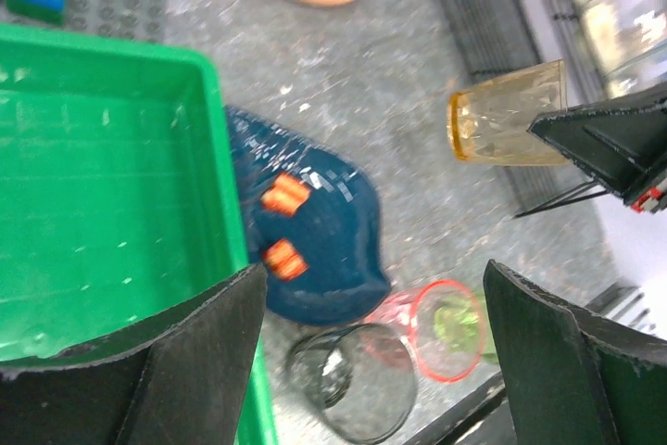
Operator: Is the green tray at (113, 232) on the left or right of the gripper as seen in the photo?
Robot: Left.
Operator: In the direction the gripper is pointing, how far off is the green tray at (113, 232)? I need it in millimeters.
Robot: Approximately 102mm.
